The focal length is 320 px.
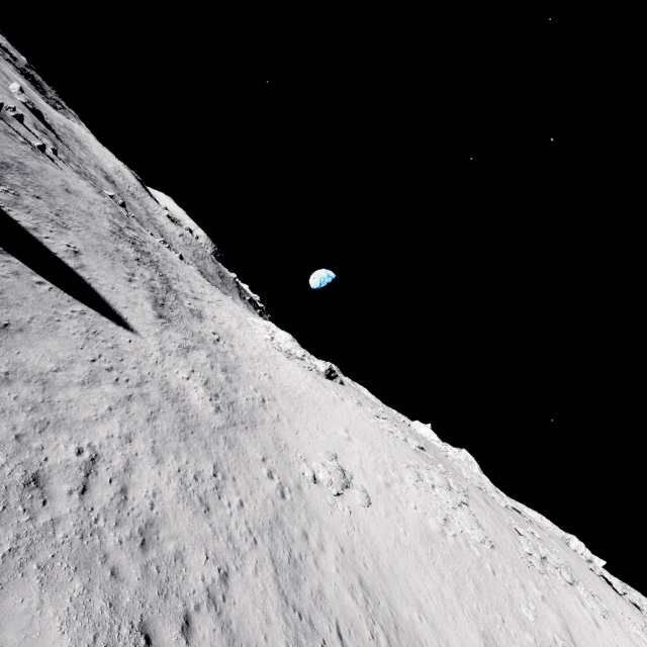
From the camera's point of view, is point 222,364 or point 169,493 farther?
point 222,364

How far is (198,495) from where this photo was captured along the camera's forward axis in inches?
445

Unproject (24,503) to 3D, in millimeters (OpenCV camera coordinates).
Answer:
(-6374, 3850, 6902)

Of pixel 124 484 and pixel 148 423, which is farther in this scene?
pixel 148 423

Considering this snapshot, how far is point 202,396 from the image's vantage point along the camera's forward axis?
18.1m

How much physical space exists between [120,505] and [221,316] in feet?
96.0

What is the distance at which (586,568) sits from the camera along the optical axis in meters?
32.8

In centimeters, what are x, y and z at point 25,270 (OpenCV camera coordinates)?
(-1339, -239, 1455)

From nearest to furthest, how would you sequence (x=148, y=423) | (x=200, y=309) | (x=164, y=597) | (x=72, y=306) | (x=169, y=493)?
(x=164, y=597), (x=169, y=493), (x=148, y=423), (x=72, y=306), (x=200, y=309)

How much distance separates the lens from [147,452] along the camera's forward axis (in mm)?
11234

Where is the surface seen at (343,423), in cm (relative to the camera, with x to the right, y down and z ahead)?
(182, 917, 2980)

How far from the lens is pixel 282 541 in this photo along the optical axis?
12609 millimetres

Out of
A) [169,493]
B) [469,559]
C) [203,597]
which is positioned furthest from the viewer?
[469,559]

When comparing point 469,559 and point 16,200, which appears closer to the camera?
point 16,200

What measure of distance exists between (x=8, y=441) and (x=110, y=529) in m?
3.25

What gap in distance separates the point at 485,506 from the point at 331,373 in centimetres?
2101

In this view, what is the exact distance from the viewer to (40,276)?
15.1 m

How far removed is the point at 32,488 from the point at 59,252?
15.8 metres

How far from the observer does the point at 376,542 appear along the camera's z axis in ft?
57.7

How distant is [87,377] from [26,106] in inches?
3838

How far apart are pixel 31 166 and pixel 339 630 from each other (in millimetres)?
34607

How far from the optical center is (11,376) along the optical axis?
9.56 meters

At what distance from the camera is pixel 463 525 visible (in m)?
24.1
